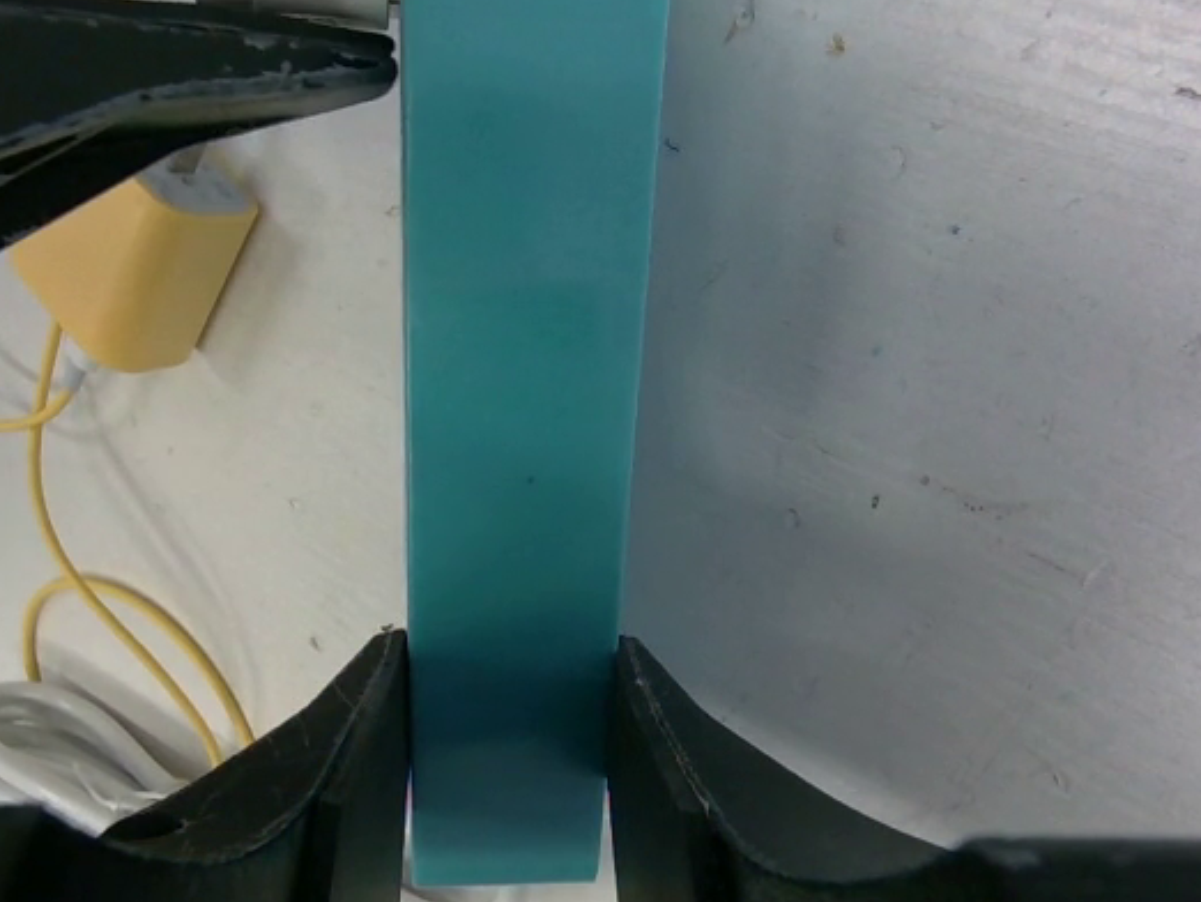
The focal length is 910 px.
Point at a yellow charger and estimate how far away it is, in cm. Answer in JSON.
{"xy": [129, 270], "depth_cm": 17.9}
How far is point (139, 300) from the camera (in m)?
0.183
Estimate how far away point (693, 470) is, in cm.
15.9
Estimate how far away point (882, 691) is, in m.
0.154
